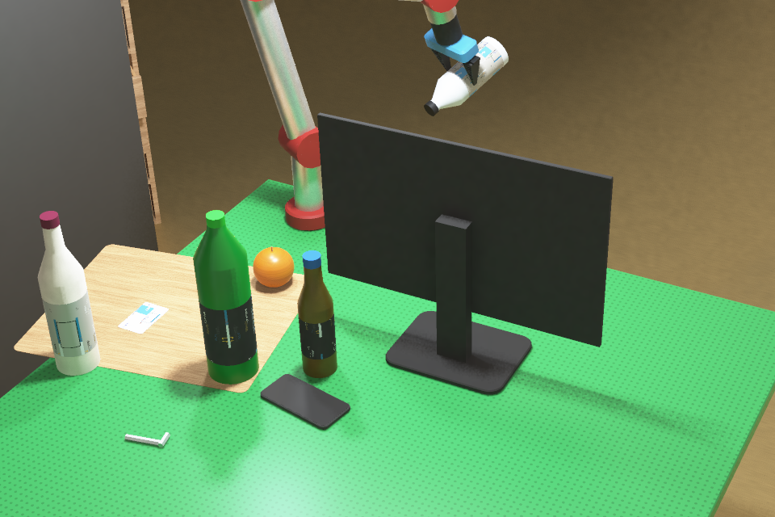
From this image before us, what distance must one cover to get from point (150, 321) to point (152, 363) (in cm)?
12.9

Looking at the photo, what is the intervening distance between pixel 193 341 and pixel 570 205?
2.439ft

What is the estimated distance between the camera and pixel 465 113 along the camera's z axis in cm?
447.7

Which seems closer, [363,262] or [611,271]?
[363,262]

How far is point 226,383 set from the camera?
225.2 centimetres

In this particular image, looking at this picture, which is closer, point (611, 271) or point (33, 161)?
point (611, 271)

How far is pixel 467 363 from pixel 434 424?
157 millimetres

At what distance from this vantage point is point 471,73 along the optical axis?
266.4 centimetres

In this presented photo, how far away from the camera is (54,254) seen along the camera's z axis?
217.6cm

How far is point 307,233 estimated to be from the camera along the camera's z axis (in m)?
2.651

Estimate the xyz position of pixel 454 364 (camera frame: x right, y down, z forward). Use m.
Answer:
(0.115, 0.182, 2.263)

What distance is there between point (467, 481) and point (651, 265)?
5.837 ft

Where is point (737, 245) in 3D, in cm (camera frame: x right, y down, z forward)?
(99.1, -3.8, 374.6)

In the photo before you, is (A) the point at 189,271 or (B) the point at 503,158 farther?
(A) the point at 189,271

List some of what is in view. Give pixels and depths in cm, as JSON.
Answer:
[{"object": "bottle", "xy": [225, 304], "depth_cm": 216.1}]

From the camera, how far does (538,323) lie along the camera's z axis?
7.157 feet

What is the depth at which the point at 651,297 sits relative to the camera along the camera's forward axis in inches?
95.54

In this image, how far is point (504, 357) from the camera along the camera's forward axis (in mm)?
2276
